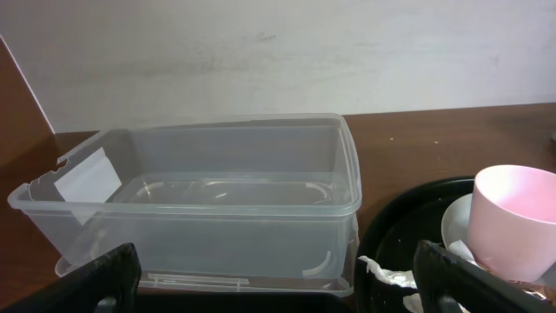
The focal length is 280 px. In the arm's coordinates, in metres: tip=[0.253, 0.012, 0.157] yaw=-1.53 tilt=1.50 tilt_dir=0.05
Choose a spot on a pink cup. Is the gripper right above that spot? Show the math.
Pink cup: pixel (512, 217)
Where the gripper would land: below the image
Gap right in the image ≈ 0.174 m
Gap up in the image ≈ 0.098 m
Image right, in the arm's axes = (cos(yaw), sin(yaw)) = (cos(-1.53), sin(-1.53)) = (0.041, -0.999)
Image up, in the arm's axes = (-sin(yaw), cos(yaw)) = (0.999, 0.041)
Move = gap right × image right + gap up × image up = 0.174 × (0.041, -0.999) + 0.098 × (0.999, 0.041) = (0.105, -0.170) m
Target = tip + move = (0.253, 0.012) + (0.105, -0.170) = (0.358, -0.158) m
Length of the move = √(0.105² + (-0.170)²) = 0.200 m
Lined up (within 0.02 m)? 0.200 ≥ 0.02, so no
